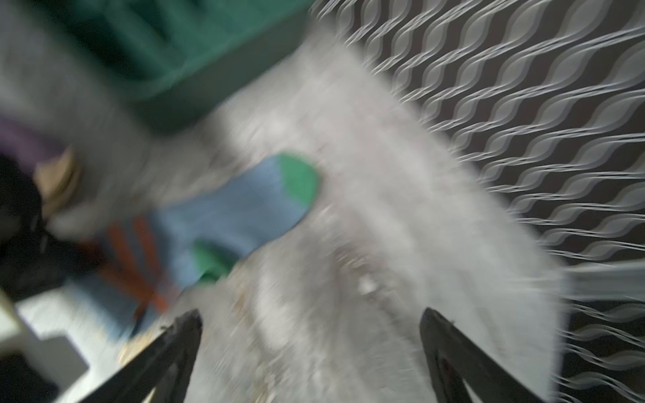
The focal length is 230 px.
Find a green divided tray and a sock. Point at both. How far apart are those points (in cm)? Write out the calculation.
Green divided tray: at (122, 34), depth ~ 24.3 cm
Sock: at (182, 244), depth ~ 24.0 cm
Gap in the image plane ~ 22.1 cm
Depth gap = 24.3 - 24.0 = 0.3 cm
Straight-line distance = sqrt(gap in the image plane**2 + depth gap**2) = sqrt(22.1**2 + 0.3**2) = 22.1 cm
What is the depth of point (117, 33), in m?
0.246
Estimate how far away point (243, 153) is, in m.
0.300
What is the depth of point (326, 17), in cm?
48.1
